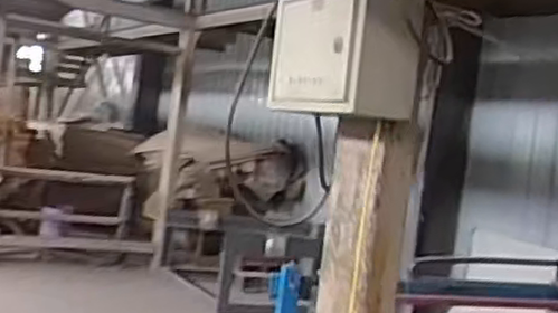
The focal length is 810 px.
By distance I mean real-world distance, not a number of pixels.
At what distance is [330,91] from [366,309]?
1.711ft

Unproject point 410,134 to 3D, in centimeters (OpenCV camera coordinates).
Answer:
(30.1, -5.0, 184.5)

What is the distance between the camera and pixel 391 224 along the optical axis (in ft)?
6.109

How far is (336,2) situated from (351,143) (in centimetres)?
35.9

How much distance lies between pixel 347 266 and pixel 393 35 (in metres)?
0.564

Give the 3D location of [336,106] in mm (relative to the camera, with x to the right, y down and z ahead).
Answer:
(126, -109, 1775)

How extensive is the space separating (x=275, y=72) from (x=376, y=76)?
1.184ft

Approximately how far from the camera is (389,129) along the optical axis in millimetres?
1852

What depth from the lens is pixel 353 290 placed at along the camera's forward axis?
75.42 inches

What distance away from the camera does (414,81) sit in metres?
1.773

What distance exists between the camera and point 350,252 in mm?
1919

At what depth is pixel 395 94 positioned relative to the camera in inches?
68.95

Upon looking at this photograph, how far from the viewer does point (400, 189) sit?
74.18 inches

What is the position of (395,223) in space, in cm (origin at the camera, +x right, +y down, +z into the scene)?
(26.5, 15.1, 185.7)

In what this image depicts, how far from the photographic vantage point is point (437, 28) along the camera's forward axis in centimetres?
184.1

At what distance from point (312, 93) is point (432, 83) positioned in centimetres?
27.4

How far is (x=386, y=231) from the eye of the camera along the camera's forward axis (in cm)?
189.3

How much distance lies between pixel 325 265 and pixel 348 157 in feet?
0.922
